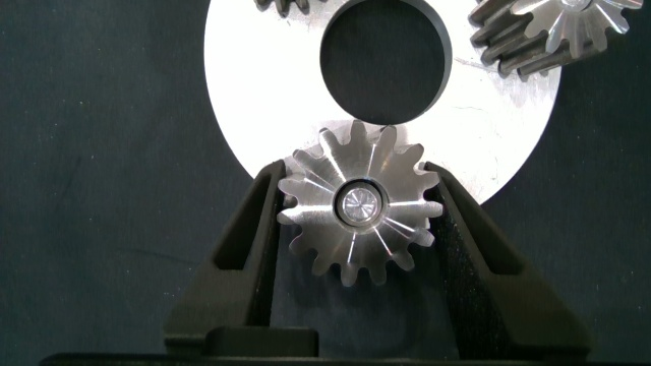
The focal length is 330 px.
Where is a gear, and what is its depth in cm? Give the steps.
Location: (360, 212)
Opposite edges: (360, 122), (360, 267)
Apparent size = 267 - 122 = 145 px
Physical size ~ 4.4 cm
Distance = focal length * physical size / apparent size = 330 * 4.4 / 145 = 10.0 cm
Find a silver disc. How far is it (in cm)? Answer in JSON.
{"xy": [478, 130], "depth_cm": 12.8}
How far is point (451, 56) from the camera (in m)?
0.13
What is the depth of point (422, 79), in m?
0.14
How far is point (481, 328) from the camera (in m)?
0.08
